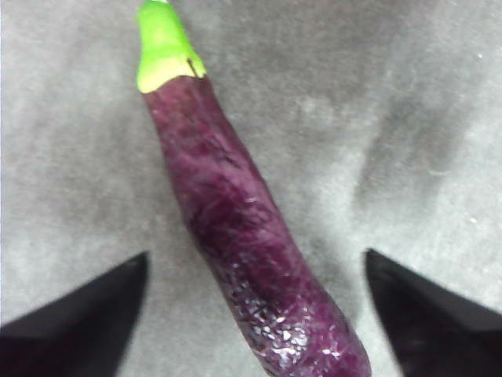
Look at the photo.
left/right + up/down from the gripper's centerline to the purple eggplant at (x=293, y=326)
1.3 cm to the right, 1.7 cm down

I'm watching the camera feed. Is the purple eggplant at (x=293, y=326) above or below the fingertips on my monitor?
below

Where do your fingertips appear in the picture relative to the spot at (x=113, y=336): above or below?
above

